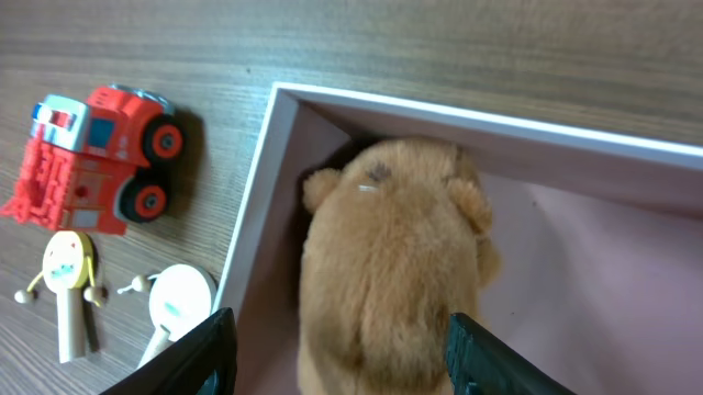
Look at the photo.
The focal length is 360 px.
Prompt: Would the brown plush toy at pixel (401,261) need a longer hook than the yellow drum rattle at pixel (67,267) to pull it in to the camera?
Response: no

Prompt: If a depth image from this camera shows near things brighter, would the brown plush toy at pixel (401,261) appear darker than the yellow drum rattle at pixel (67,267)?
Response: no

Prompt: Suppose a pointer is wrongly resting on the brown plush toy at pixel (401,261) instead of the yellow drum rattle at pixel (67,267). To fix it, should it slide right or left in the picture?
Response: left

